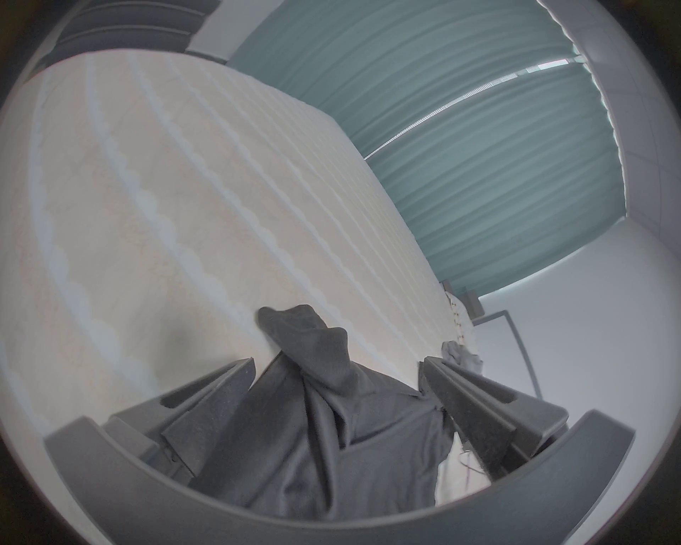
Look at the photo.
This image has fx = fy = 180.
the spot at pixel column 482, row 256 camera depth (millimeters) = 1396
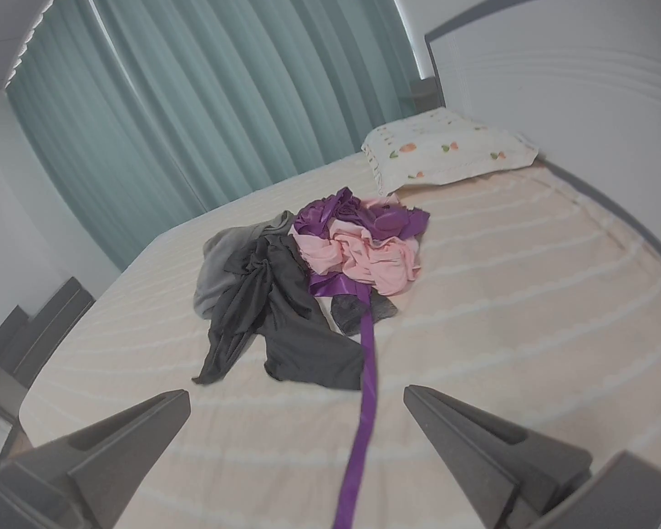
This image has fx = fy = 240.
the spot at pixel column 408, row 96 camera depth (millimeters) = 1263
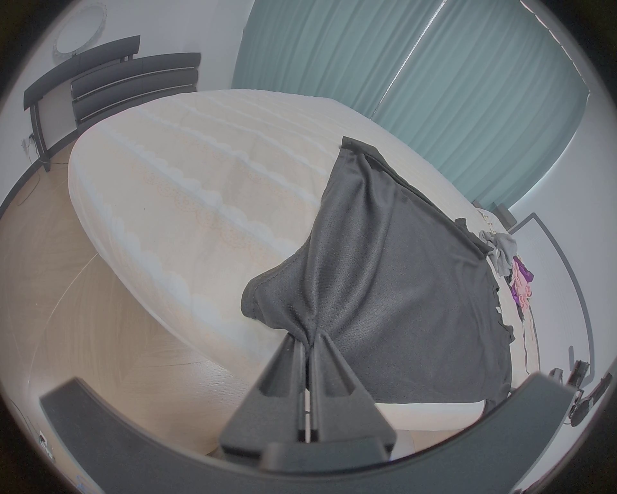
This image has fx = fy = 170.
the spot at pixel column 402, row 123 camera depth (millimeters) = 1125
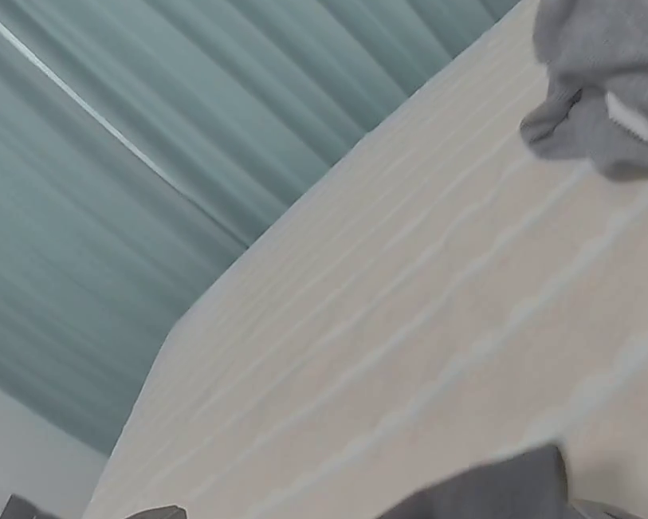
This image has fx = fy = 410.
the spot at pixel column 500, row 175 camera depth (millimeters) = 373
